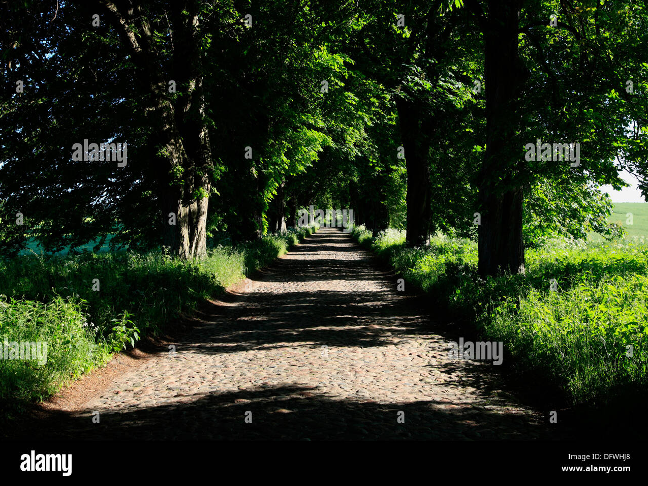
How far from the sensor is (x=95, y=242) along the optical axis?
18.3m

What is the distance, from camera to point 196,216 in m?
13.6

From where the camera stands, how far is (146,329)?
26.8ft

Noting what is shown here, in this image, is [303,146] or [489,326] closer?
[489,326]

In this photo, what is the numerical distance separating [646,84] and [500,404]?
24.7ft

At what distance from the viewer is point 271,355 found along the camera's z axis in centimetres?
734

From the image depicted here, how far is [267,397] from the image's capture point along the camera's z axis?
17.8 ft

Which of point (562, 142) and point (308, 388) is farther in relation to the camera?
point (562, 142)

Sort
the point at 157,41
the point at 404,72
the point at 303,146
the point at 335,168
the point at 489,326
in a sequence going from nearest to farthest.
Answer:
the point at 489,326, the point at 157,41, the point at 404,72, the point at 303,146, the point at 335,168

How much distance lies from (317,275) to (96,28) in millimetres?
11549

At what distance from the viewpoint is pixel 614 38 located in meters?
9.54

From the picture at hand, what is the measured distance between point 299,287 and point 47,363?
10.2m

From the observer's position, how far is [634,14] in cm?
1020

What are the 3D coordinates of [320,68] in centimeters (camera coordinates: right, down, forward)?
(-12, -591, 1481)

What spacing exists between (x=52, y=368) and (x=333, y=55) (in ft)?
45.4

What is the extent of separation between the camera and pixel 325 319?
1034 centimetres

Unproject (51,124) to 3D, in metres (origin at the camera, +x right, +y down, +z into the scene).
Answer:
(-8.66, -3.76, 13.89)

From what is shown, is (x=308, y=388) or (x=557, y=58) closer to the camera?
(x=308, y=388)

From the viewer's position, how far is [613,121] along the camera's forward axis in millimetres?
8047

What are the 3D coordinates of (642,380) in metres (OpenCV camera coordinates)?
(3.15, 1.36, 4.31)

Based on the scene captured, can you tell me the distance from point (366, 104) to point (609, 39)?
31.8ft

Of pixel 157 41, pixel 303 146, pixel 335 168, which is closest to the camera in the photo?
pixel 157 41

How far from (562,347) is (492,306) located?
9.29 ft
